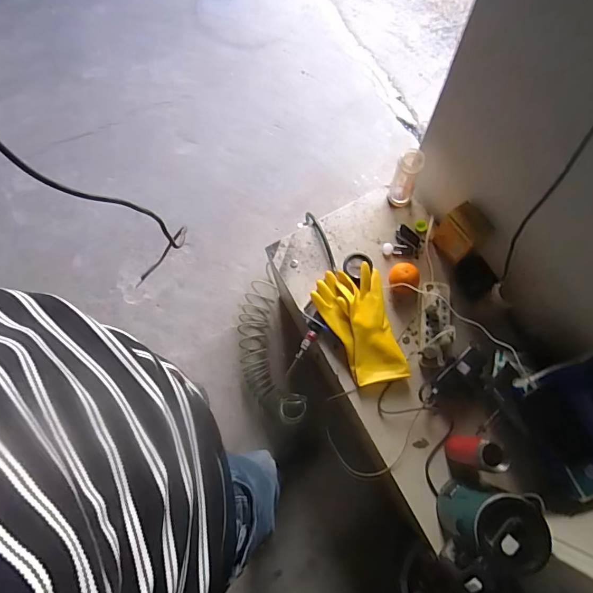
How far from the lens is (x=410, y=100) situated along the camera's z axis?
4.744ft

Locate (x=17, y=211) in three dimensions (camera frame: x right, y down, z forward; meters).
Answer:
(-1.038, -0.317, 1.492)

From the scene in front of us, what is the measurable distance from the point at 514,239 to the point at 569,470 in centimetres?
42.0

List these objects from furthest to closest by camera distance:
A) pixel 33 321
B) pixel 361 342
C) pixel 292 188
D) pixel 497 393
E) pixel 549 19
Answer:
pixel 292 188
pixel 361 342
pixel 497 393
pixel 549 19
pixel 33 321

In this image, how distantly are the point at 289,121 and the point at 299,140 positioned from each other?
0.358 feet

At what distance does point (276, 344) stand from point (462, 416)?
564mm

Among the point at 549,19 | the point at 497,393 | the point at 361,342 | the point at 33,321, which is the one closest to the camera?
the point at 33,321

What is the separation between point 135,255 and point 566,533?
1312 millimetres

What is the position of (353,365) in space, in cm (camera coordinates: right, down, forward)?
(12.2, 15.0, 87.3)

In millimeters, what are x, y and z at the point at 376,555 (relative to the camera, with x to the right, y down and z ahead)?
(194, 631, 984)

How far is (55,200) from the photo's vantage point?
57.19 inches

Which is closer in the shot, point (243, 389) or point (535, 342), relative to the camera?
point (535, 342)

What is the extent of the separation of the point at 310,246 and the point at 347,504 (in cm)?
64.9

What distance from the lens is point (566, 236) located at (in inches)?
32.65

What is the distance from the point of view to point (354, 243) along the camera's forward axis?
963 mm

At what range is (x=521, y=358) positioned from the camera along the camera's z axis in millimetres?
825

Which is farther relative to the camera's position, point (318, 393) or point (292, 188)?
point (292, 188)

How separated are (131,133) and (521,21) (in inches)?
53.02

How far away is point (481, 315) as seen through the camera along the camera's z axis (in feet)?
2.727

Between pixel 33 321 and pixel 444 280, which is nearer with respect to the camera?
pixel 33 321

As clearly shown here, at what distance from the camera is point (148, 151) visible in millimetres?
1489

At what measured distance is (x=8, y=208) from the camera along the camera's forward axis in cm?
149.3

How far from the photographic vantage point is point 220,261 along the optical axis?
52.16 inches
